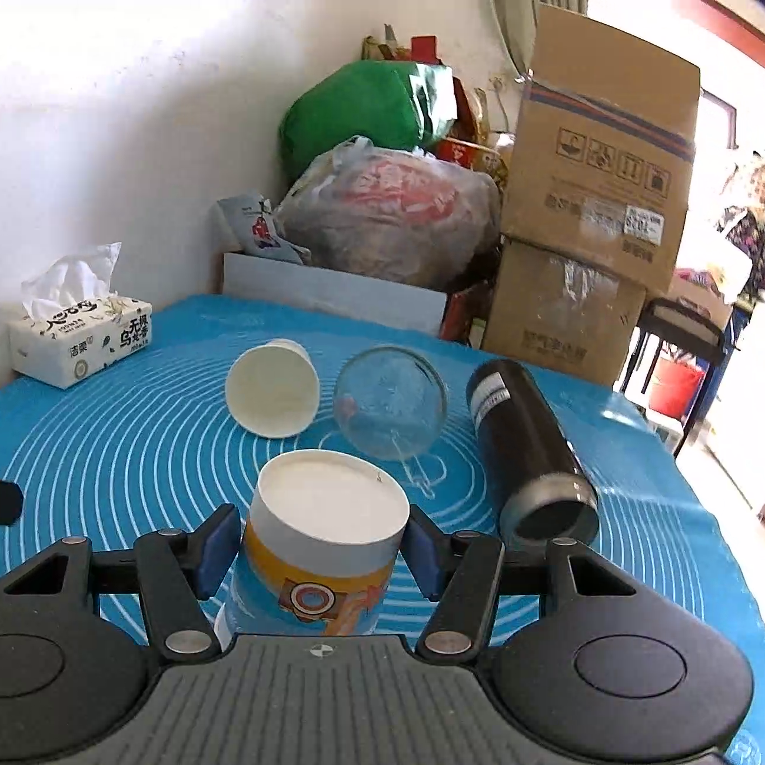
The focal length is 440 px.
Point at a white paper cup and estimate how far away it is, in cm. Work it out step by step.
Location: (273, 391)
Endpoints: (255, 346), (290, 437)
Size in pixels = √((290 − 255)² + (437 − 346)²) = 97 px
Physical size ≈ 7.0 cm
Distance = focal length × physical size ÷ size in pixels = 440 × 7.0 ÷ 97 = 31.8 cm
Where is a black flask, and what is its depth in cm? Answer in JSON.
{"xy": [529, 447], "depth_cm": 25.1}
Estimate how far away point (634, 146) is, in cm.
38.1
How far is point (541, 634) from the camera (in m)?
0.055
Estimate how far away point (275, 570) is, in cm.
11.5
